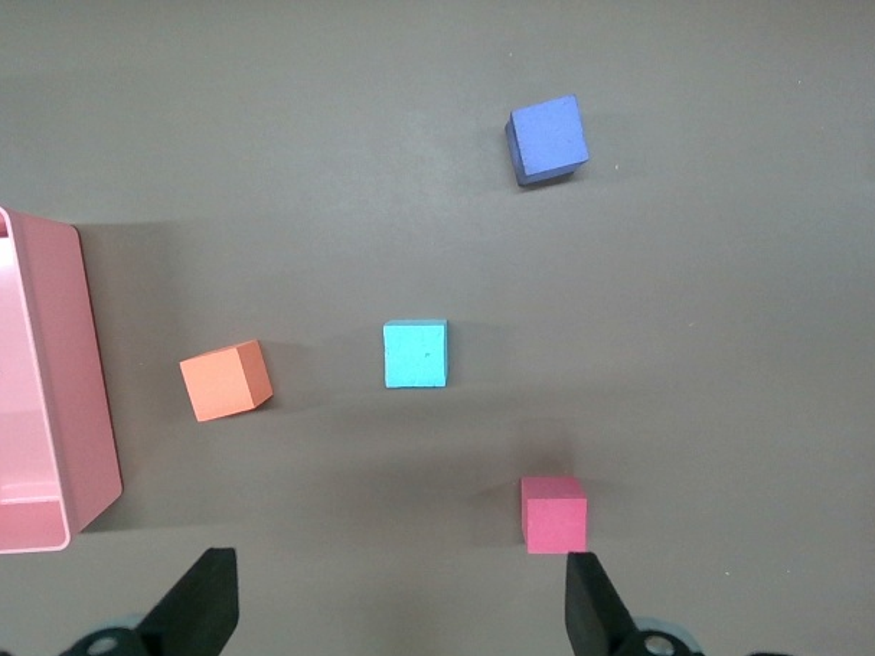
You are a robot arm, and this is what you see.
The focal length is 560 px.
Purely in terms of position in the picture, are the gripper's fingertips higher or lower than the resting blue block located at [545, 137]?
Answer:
In the picture, the gripper's fingertips appear lower than the resting blue block located at [545, 137].
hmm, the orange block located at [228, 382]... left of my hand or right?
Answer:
For the orange block located at [228, 382], it's left.
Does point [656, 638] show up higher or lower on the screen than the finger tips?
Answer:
In the image, point [656, 638] appears lower than the finger tips.
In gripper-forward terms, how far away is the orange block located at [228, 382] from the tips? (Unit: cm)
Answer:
The orange block located at [228, 382]: 37.5 cm.
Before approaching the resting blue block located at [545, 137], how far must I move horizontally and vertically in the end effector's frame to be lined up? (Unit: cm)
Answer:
To center the resting blue block located at [545, 137] on the tool axis, the gripper moves 10.5 cm to the right and 22.5 cm up.
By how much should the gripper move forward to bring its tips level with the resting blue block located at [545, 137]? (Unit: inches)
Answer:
14.1 in.
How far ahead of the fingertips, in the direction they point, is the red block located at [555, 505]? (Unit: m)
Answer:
Approximately 0.379 m.
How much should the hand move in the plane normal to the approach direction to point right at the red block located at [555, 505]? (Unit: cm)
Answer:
In the gripper's frame, pointing the fingers straight at the red block located at [555, 505] calls for a shift of 12.4 cm to the right and 12.3 cm down.
